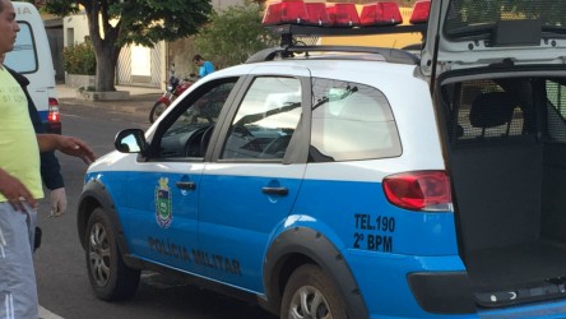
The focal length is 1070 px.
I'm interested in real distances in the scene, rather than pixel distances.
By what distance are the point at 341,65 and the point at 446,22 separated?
68 cm

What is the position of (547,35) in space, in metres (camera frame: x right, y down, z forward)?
(1.31, -0.61, 5.40)

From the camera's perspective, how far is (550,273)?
5.40 meters

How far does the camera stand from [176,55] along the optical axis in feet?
127

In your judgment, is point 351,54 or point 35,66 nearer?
point 351,54

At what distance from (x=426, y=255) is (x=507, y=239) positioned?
1.63 m

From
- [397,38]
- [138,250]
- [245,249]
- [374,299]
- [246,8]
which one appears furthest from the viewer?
[246,8]

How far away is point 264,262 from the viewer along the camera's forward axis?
537 cm

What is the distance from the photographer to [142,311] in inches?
269

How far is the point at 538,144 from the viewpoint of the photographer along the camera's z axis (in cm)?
603

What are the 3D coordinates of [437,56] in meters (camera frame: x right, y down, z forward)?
(0.70, -0.46, 4.87)

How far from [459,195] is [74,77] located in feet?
123

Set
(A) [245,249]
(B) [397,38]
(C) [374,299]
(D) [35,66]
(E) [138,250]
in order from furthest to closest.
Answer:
(B) [397,38]
(D) [35,66]
(E) [138,250]
(A) [245,249]
(C) [374,299]

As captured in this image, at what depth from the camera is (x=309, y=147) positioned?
5254 millimetres

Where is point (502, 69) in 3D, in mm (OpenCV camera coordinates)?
(1041, -424, 5143)

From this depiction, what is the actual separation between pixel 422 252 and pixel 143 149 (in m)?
2.40

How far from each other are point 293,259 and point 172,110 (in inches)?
63.2

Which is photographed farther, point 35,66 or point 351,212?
point 35,66

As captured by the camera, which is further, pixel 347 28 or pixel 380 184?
pixel 347 28

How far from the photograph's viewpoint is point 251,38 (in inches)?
1115

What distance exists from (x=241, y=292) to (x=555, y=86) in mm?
2004

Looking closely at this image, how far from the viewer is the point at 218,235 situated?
580 cm

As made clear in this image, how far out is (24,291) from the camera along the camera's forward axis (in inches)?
189
